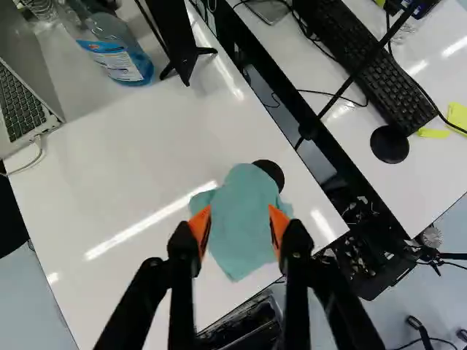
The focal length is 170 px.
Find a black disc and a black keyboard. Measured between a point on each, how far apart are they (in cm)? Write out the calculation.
Black disc: pixel (271, 171), depth ~ 38.6 cm
Black keyboard: pixel (372, 69), depth ~ 39.2 cm
Offset in the image plane ~ 33.1 cm
Depth offset = 39.2 - 38.6 = 0.6 cm
Straight-line distance = sqrt(offset in the image plane**2 + depth offset**2) = sqrt(33.1**2 + 0.6**2) = 33.1 cm
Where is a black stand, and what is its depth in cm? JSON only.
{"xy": [179, 43], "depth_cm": 30.8}
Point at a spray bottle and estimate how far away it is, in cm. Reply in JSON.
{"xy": [125, 58], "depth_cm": 34.2}
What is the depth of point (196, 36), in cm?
44.0
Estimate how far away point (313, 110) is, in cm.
40.7
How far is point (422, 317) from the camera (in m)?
1.036
